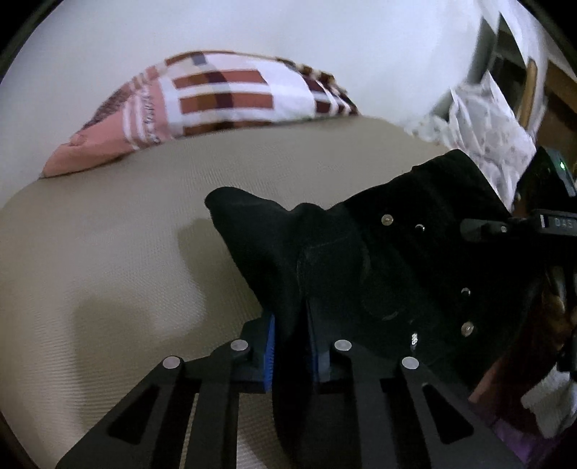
(1) Point (x=129, y=135) — depth? Tell me briefly.
Solution: The image puts point (x=129, y=135) at a depth of 10.1 inches.
(2) How far is point (x=111, y=229) to point (x=133, y=312)? Tell me briefly.
Solution: The distance separating point (x=111, y=229) and point (x=133, y=312) is roughly 4.6 inches.
(3) What's the range from the camera to point (x=249, y=374)? Tell me briefly.
Solution: The range from the camera to point (x=249, y=374) is 2.6 inches.
(4) I'd like the distance from the camera to point (x=369, y=126). Tell me briefly.
Solution: The z-distance from the camera to point (x=369, y=126) is 19.7 inches.
(5) What's the camera depth reading for point (x=133, y=312)? Tell me briefly.
Solution: In camera coordinates, point (x=133, y=312) has a depth of 5.9 inches.
(6) How far from the camera would you say point (x=228, y=231) is? Tell me briefly.
Solution: The camera sees point (x=228, y=231) at a depth of 5.8 inches.
(7) Which is closest to the camera between point (x=203, y=69) and point (x=111, y=229)? Use a full sentence.
Solution: Of the two, point (x=203, y=69) and point (x=111, y=229), the one nearest the camera is point (x=111, y=229).
(8) how far between point (x=203, y=69) and point (x=369, y=126)
Use a full sentence.
Solution: In the real scene, point (x=203, y=69) and point (x=369, y=126) are separated by 16.7 inches, point to point.
